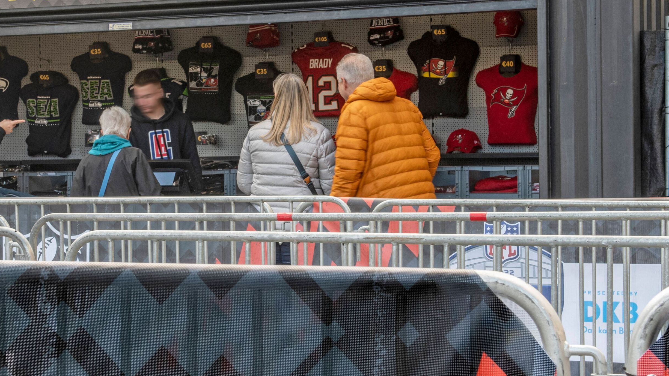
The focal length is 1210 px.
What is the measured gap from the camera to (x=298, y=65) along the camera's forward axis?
1519 cm

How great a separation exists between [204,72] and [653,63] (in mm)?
6467

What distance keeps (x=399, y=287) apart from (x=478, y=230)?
4.63 meters

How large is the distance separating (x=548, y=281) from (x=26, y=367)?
434cm

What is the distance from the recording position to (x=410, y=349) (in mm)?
3137

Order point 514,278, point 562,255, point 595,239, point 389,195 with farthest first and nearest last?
point 389,195, point 562,255, point 595,239, point 514,278

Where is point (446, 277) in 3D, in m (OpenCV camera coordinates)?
(0.29, 0.23, 3.09)

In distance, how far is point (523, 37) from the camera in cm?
1445

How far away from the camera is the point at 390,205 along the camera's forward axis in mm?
8282

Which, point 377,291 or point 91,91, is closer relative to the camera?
point 377,291

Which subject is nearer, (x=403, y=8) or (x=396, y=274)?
(x=396, y=274)

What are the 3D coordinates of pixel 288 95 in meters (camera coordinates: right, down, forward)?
(-0.38, -0.77, 10.14)

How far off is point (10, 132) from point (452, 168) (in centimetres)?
545

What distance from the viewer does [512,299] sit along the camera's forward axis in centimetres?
304

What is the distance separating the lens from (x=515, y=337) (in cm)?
302

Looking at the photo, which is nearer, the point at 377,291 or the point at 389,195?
the point at 377,291

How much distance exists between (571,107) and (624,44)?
0.69 m

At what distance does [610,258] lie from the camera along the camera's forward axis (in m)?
4.99

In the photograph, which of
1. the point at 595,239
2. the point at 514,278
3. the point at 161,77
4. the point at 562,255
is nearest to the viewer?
the point at 514,278

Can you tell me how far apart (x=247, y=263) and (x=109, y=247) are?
870 mm

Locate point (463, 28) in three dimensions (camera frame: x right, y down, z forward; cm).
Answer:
(154, -191, 1470)

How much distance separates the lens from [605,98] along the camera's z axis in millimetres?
10715

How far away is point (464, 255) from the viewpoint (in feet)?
21.3
